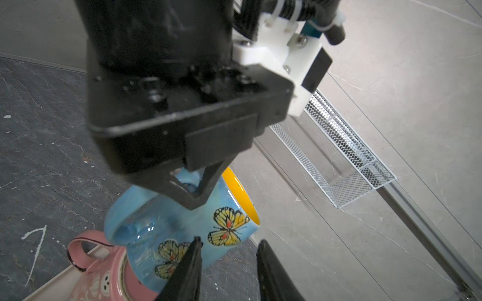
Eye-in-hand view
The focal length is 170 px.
Turned upside down, would this picture show the pink mug at (108, 281) on the gripper's right?
Answer:
Yes
Which side should I shove the pink mug at (108, 281) from, right or left, so it slides out of the frame across the closer side edge?
Answer:
Right
If the photo were read like a map with north at the top, which of the pink mug at (108, 281) or the butterfly mug at (148, 224) would be further north?
Answer:
The butterfly mug
Reading the picture downward from its upper edge, which comes last, the pink mug at (108, 281) or the butterfly mug at (148, 224)?
Answer:
The pink mug
